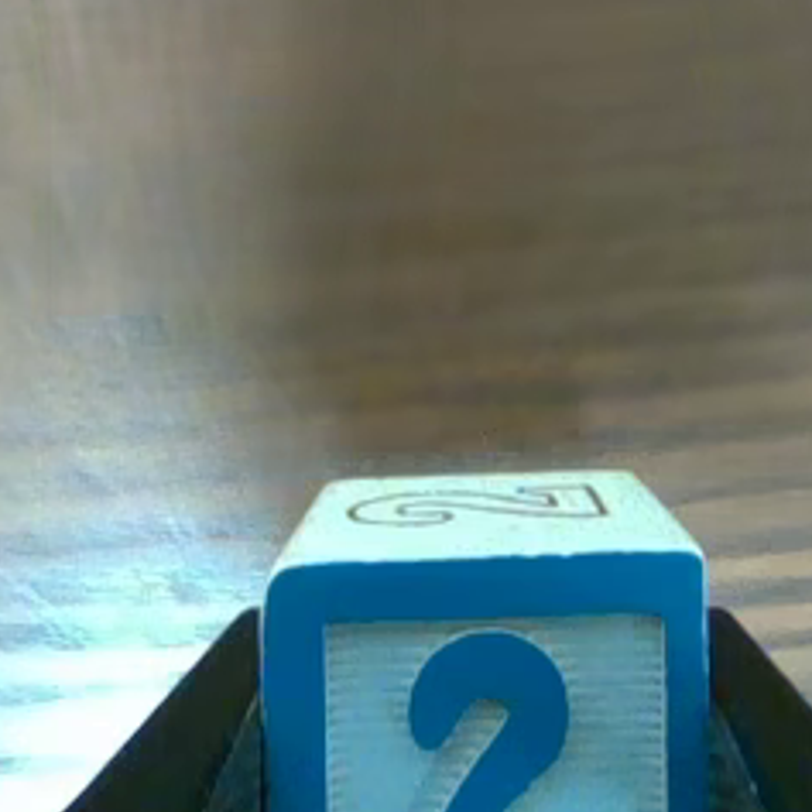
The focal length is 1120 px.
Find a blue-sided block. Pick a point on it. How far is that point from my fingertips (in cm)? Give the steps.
Where the fingertips would meet: pixel (466, 671), depth ≈ 9.5 cm
Blue-sided block: pixel (488, 704), depth ≈ 7.9 cm
Forward = object depth − fingertip depth = 7.9 − 9.5 = -1.6 cm
Right of the fingertips ≈ 0.2 cm
Down from the fingertips ≈ -0.3 cm
Straight-line distance = √(forward² + right² + down²) = √((-1.6)² + 0.2² + (-0.3)²) = 1.6 cm
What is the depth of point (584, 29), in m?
0.131
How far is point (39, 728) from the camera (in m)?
0.131
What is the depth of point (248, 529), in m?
0.131
